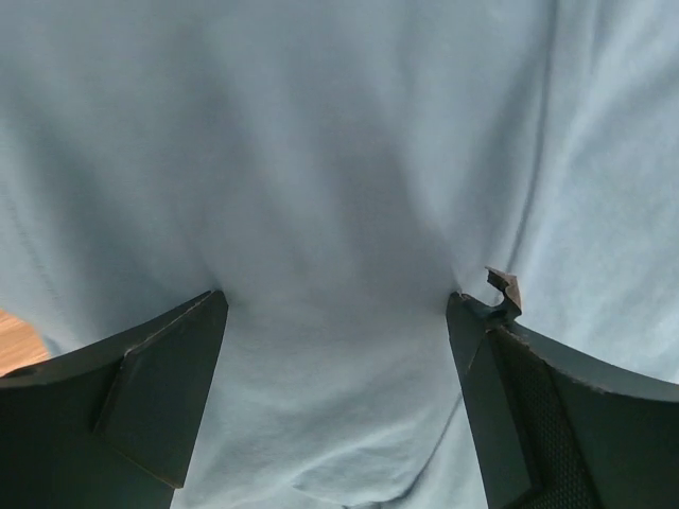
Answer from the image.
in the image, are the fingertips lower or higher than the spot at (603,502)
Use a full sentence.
In the image, the fingertips appear higher than the spot at (603,502).
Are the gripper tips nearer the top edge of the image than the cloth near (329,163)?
No.
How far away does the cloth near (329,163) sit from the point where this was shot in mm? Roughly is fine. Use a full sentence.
From the viewpoint of this photo, the cloth is 140 millimetres away.
